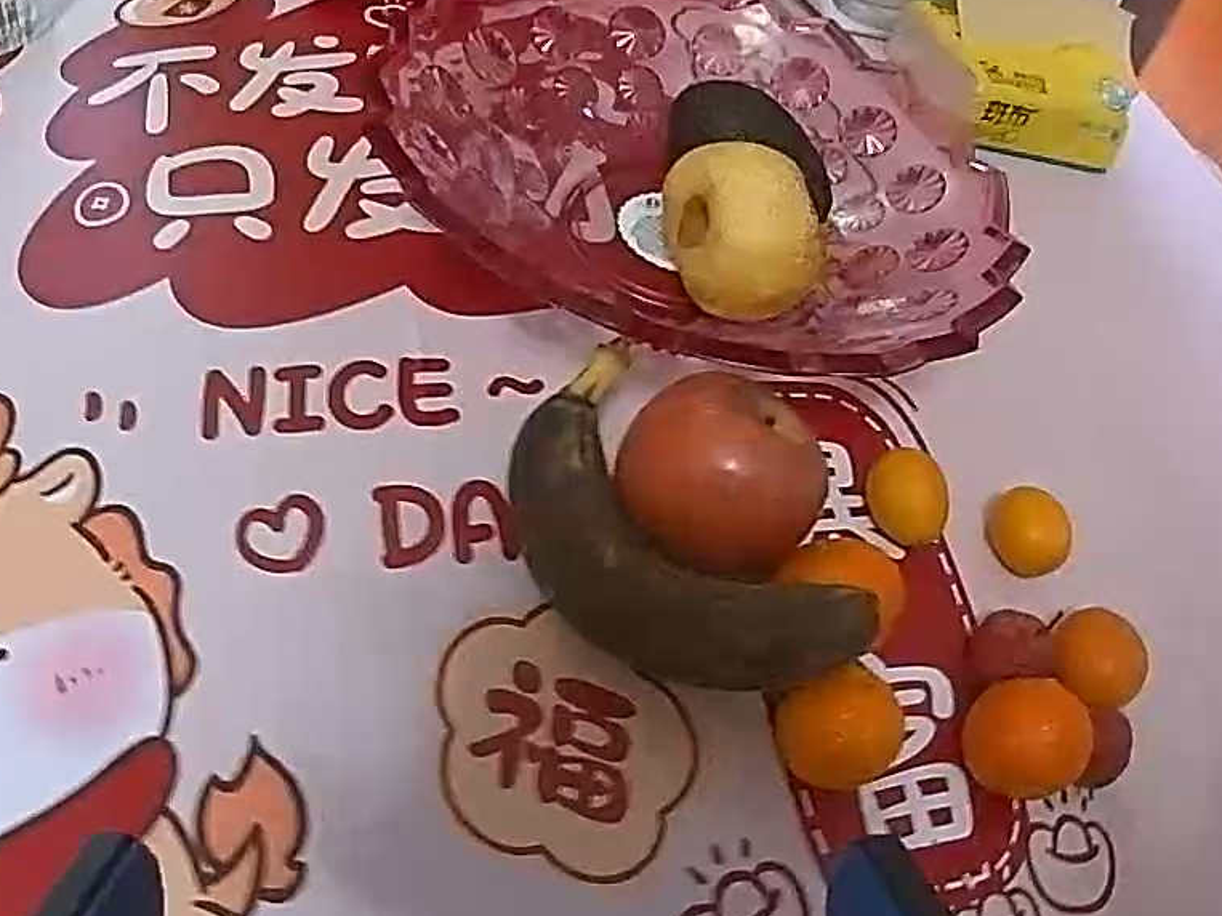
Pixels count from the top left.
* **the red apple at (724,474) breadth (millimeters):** 65
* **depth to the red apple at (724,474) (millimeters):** 291
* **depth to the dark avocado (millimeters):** 380
